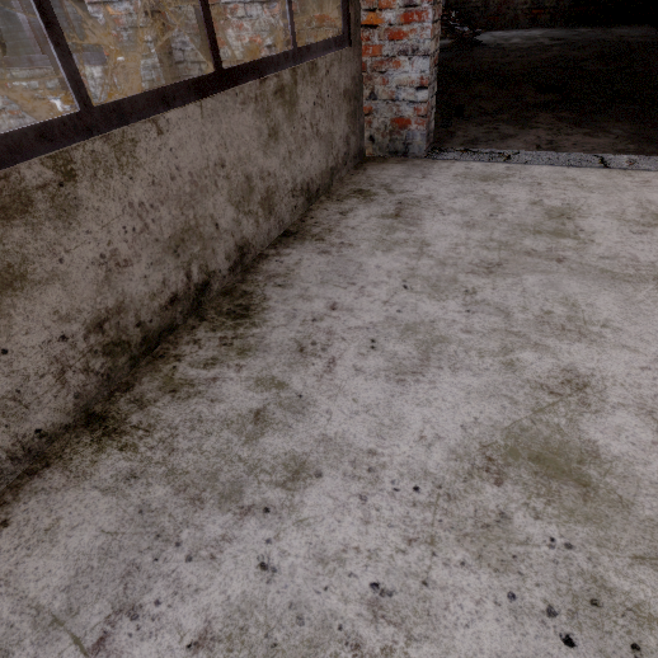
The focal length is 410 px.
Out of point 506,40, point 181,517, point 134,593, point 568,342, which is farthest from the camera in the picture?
point 506,40

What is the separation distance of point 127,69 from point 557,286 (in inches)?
159

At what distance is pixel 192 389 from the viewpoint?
1.55 m

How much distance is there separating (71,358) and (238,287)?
83 centimetres

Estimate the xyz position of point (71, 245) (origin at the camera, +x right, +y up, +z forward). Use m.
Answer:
(-0.83, 0.27, 1.35)

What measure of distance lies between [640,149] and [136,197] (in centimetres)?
357

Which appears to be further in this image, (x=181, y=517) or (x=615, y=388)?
(x=615, y=388)

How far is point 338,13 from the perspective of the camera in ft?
8.92

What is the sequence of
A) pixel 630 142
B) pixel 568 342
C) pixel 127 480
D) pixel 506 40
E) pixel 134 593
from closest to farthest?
pixel 134 593 → pixel 127 480 → pixel 568 342 → pixel 630 142 → pixel 506 40

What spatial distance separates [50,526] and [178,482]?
36cm

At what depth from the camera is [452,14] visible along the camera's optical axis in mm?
10104

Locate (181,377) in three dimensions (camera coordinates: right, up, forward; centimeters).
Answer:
(-58, -19, 161)

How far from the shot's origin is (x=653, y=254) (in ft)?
6.43

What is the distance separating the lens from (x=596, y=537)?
39.7 inches

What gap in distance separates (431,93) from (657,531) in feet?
10.3

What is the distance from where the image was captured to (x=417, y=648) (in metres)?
0.88

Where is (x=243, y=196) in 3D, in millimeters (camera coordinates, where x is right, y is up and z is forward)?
(-435, 677, 2095)

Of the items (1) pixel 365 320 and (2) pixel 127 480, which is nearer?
(2) pixel 127 480

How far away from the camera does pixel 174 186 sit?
1680 mm

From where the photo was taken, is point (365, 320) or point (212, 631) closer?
point (212, 631)

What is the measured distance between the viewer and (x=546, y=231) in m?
2.23

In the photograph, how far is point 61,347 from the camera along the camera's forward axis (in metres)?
1.38

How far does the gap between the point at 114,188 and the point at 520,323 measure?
162 cm
